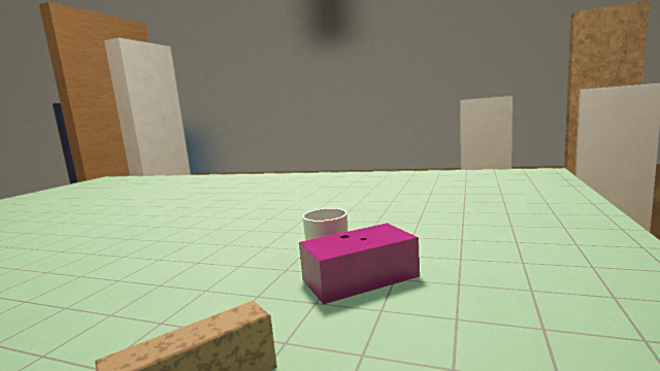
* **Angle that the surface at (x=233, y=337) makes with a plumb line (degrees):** 1
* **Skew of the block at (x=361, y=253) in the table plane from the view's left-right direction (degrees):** 23
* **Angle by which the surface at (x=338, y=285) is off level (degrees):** 90
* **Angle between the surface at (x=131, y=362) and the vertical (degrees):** 90
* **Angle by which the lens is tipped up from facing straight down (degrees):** 79
